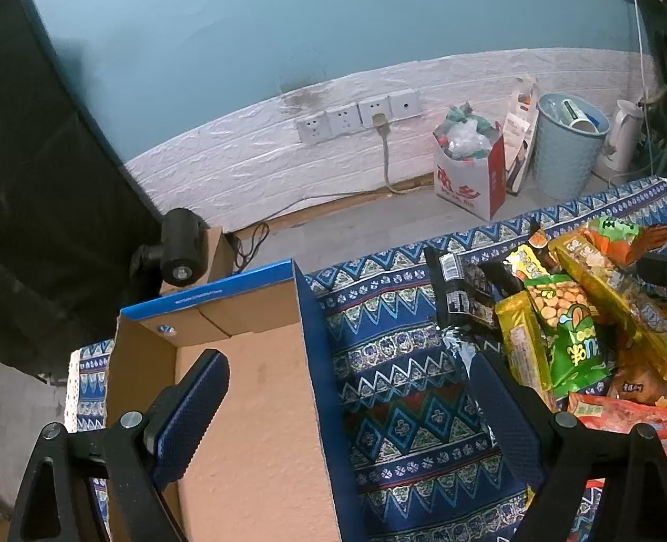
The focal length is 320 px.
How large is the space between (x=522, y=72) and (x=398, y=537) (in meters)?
1.066

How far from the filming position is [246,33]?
56.5 centimetres

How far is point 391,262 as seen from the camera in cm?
38.3

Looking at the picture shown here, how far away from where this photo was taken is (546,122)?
0.671 meters

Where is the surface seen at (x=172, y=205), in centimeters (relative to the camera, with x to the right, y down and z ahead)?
(-50.0, -19.9, 89.7)

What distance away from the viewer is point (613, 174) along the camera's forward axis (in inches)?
32.01

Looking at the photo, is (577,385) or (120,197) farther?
(120,197)

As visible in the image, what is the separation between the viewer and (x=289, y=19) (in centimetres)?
55.6

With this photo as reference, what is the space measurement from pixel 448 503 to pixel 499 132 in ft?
2.567

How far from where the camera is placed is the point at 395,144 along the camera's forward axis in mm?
868

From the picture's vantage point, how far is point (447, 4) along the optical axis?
54.8 centimetres

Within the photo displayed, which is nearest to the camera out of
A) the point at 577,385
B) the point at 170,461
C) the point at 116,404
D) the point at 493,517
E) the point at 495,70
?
the point at 170,461

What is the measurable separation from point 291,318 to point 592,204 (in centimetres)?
45.4

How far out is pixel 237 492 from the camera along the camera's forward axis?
280 mm

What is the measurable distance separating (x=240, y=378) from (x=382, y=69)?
0.743m

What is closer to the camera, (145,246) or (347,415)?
(347,415)

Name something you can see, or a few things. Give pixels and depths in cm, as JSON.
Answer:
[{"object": "open blue cardboard box", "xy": [255, 412], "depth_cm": 33.2}, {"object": "blue patterned cloth", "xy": [402, 380], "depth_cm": 30.2}]

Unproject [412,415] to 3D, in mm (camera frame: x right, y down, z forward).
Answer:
(74, 138, 280)
